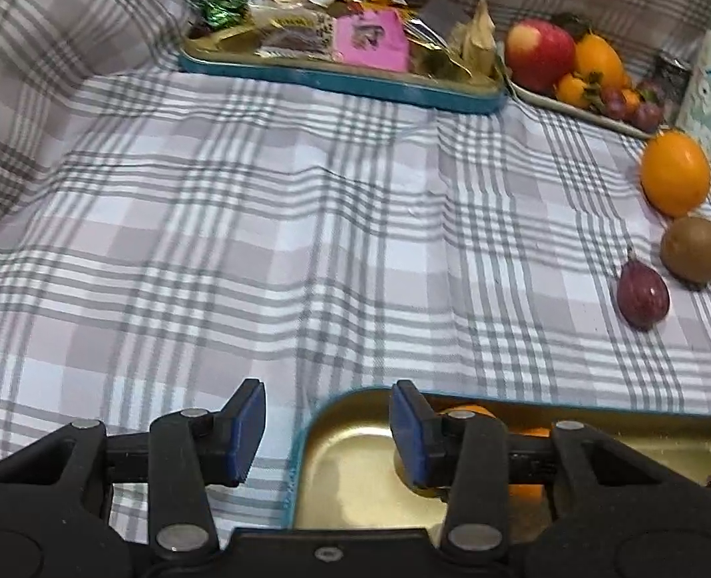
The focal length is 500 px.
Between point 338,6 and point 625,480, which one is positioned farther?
point 338,6

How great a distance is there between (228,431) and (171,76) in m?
0.374

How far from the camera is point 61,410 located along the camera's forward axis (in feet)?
0.718

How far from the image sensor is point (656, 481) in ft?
0.236

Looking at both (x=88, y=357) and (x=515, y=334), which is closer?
(x=88, y=357)

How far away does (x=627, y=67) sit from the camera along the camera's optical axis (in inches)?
20.75

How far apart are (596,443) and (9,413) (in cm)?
26.4

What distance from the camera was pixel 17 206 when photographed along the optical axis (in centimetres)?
29.9

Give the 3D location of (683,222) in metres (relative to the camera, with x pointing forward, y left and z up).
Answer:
(0.318, -0.252, 0.049)

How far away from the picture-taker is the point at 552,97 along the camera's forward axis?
475 mm

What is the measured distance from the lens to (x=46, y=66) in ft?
0.945

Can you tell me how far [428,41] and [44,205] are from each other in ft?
1.177

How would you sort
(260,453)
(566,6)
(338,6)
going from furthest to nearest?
(566,6)
(338,6)
(260,453)

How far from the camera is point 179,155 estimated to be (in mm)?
334

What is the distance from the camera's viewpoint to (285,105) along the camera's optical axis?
392 mm

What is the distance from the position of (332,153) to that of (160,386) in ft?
0.697

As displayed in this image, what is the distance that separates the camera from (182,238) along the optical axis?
0.287 meters

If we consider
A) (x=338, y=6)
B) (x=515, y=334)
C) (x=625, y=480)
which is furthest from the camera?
(x=338, y=6)

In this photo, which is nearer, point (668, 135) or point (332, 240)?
point (332, 240)

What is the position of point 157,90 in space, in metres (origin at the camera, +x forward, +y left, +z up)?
(0.377, 0.168, 0.170)

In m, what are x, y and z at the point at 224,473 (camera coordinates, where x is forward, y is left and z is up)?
(0.100, 0.028, -0.040)

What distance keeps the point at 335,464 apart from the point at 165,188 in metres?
0.209

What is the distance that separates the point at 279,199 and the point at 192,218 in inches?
2.31
